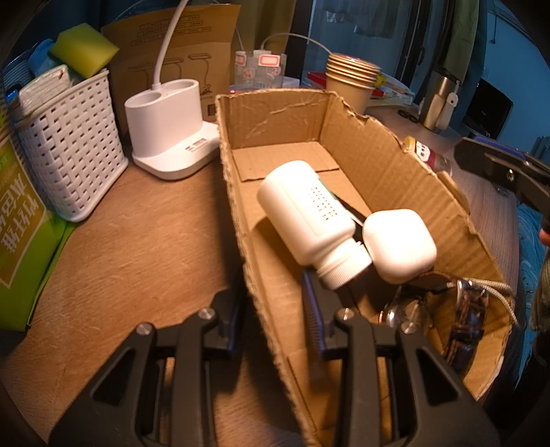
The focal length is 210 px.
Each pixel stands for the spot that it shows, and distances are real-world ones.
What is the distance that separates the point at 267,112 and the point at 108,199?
184 millimetres

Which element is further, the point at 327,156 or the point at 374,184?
the point at 327,156

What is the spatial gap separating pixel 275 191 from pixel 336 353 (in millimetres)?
90

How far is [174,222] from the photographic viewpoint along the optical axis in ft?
0.503

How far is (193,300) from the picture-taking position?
0.119m

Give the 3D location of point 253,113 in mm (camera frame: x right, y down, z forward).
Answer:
(-20, -108, 190)

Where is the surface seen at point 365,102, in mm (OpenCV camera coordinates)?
(131, -168, 242)

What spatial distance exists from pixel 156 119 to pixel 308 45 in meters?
2.332

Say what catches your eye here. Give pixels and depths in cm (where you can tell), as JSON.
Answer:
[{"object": "dark-strapped wristwatch", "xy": [468, 320]}, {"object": "white rounded earbud case", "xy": [400, 246], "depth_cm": 10.2}, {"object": "long open brown box", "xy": [361, 162], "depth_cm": 17.6}, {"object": "white plastic bottle", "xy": [309, 220], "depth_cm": 11.0}]

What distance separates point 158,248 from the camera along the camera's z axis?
5.40 inches

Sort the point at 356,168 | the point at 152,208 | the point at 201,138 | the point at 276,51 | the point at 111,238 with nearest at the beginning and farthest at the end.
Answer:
1. the point at 111,238
2. the point at 152,208
3. the point at 356,168
4. the point at 201,138
5. the point at 276,51

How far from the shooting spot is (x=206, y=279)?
128 mm

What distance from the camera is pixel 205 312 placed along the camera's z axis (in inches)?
3.08

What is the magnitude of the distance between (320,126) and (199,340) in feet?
0.771

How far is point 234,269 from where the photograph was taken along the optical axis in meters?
0.135

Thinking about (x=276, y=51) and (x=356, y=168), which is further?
(x=276, y=51)

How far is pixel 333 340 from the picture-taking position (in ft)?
0.227

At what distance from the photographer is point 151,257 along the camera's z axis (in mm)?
132
